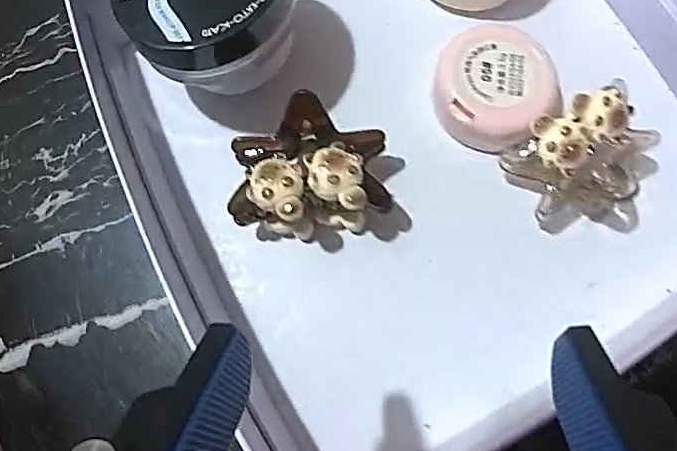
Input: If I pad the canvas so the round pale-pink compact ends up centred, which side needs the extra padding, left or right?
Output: right
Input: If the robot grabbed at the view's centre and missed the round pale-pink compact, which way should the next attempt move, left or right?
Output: right
